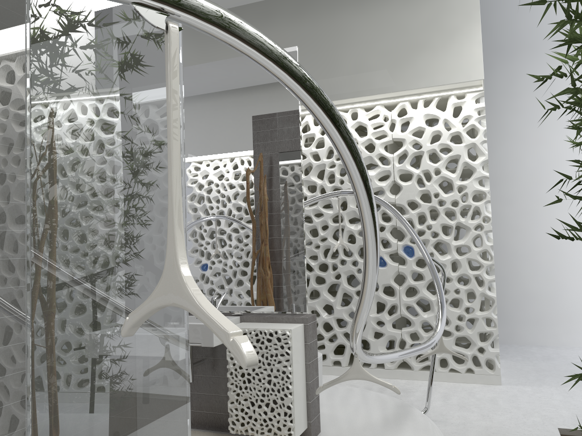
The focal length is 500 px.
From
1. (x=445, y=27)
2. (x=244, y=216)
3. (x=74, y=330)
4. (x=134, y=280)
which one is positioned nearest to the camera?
(x=74, y=330)

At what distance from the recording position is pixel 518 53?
7.40m

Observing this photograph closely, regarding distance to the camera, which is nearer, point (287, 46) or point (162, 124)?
point (162, 124)

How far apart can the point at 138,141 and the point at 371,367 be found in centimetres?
455

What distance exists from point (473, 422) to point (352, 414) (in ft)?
3.42

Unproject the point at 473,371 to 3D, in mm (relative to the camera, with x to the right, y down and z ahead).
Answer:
(1939, 1631, 5348)

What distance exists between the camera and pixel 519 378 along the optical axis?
5436 mm

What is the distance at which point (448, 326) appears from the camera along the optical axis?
215 inches

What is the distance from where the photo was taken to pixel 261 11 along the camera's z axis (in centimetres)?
596

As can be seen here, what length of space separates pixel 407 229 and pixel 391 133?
1.57m

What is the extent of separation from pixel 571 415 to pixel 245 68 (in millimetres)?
3938

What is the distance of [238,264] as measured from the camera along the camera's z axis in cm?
386

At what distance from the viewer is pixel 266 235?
379 centimetres

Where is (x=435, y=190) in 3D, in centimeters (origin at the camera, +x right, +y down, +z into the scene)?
(159, -30, 554)

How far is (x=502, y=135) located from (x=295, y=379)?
563 centimetres

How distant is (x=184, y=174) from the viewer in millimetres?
2161

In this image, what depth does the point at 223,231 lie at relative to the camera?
3.93 m

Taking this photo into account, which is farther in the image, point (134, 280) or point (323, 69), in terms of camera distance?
point (323, 69)

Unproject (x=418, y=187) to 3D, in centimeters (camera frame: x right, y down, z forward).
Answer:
(142, -34, 562)

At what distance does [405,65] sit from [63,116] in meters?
4.42

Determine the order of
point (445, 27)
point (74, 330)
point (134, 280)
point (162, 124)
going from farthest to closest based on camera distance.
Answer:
point (445, 27)
point (162, 124)
point (134, 280)
point (74, 330)

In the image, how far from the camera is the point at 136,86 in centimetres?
189
